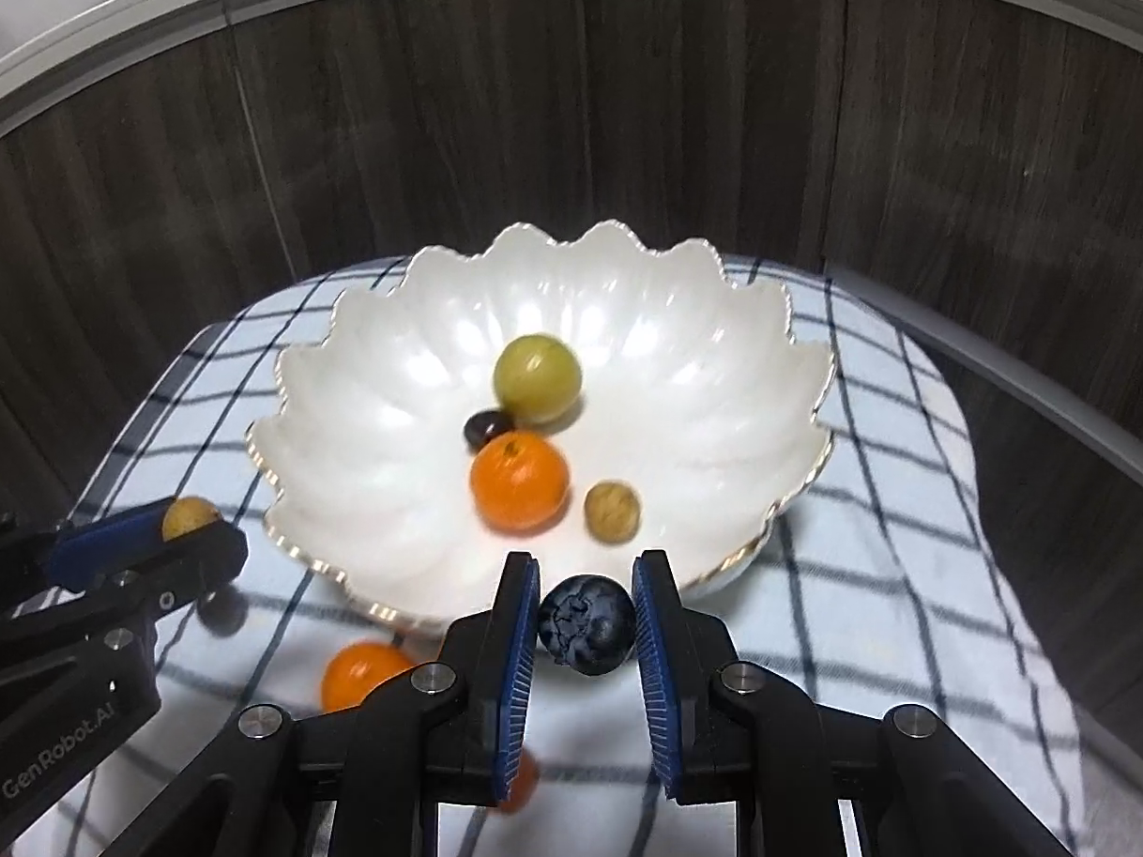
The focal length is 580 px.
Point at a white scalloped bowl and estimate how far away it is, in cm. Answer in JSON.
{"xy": [704, 394], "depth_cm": 32.1}
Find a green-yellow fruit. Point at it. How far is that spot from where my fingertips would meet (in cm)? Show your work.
Where the fingertips would meet: pixel (589, 570), depth ≈ 12.9 cm
Green-yellow fruit: pixel (537, 377), depth ≈ 29.5 cm
Forward = object depth − fingertip depth = 29.5 − 12.9 = 16.6 cm
Right of the fingertips ≈ -2.5 cm
Down from the fingertips ≈ -5.4 cm
Straight-line distance = √(forward² + right² + down²) = √(16.6² + (-2.5)² + (-5.4)²) = 17.6 cm
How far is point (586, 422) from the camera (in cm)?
32.3
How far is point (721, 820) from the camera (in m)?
0.167
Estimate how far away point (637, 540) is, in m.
0.259
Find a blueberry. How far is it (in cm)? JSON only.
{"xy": [588, 623], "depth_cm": 10.9}
